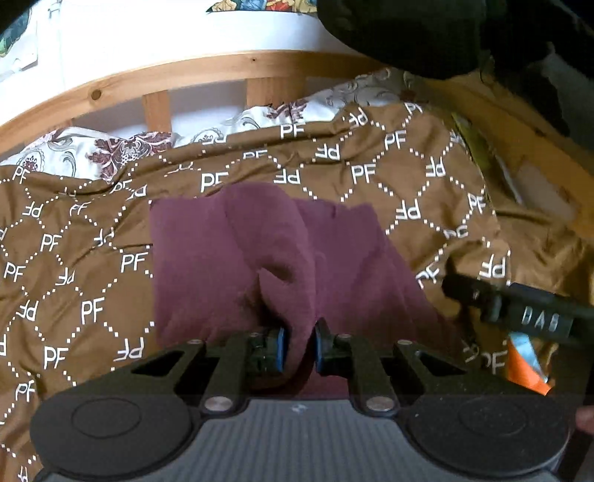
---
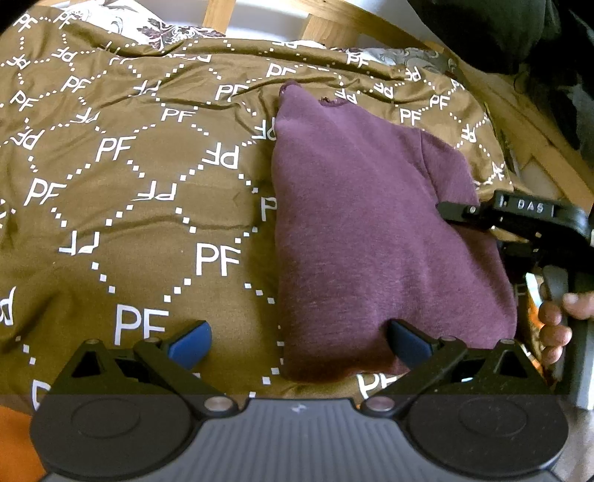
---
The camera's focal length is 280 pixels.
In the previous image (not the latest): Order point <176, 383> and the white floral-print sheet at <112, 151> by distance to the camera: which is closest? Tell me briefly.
The nearer one is point <176, 383>.

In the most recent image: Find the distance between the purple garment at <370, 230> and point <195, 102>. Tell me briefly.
My estimate is 8.7 inches.

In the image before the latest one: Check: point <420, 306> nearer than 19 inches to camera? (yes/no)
Yes.

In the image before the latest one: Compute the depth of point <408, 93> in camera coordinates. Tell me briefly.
14.9 inches from the camera.

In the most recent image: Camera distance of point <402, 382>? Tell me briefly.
It's about 2.7 inches away.

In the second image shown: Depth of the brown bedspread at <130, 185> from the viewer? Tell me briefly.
About 6.9 inches from the camera.

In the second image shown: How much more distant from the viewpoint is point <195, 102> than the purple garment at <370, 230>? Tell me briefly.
Looks like 2.7 inches.

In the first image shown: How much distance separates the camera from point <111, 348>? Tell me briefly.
Estimated at 8.5 inches.

